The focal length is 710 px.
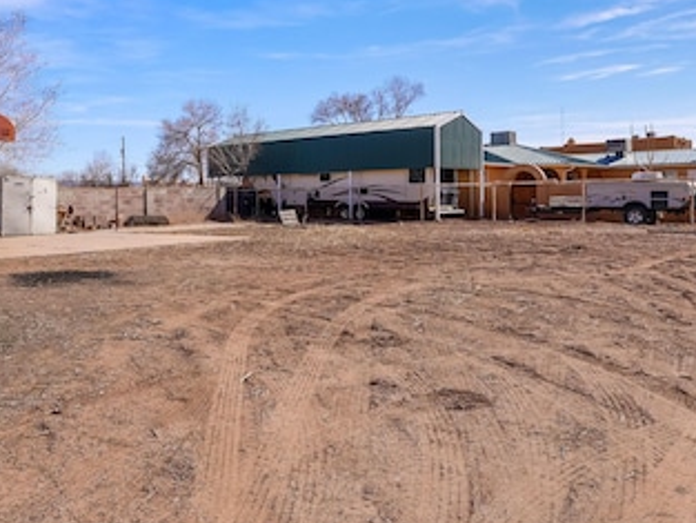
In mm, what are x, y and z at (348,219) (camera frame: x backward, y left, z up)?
(-33898, 142, 2018)

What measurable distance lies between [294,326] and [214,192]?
92.9ft

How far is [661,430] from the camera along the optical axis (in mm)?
5152

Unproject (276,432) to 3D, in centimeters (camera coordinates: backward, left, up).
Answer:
(-474, 49, -111)

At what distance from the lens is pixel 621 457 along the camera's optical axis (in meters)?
4.66

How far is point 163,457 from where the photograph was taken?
4204 mm

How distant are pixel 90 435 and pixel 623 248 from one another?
15538 mm

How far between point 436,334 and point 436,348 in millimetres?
605

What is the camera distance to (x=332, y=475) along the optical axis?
4130 millimetres

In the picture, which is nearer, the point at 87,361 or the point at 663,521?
the point at 663,521

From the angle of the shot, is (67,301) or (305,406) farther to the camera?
(67,301)

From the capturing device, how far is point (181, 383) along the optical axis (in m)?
5.72

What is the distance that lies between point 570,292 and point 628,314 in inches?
64.3

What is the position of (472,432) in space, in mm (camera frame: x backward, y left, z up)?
(-4916, -755, -1087)

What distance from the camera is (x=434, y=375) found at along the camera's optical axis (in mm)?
6296

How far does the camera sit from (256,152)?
39.4 m

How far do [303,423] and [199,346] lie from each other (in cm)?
240

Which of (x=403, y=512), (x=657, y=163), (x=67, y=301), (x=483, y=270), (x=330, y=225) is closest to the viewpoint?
(x=403, y=512)

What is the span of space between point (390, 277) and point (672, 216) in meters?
19.0

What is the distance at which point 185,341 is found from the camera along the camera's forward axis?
7.18m

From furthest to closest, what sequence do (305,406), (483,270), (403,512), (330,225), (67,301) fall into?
(330,225) → (483,270) → (67,301) → (305,406) → (403,512)

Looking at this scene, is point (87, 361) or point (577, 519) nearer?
point (577, 519)

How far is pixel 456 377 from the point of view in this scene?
6.25 metres
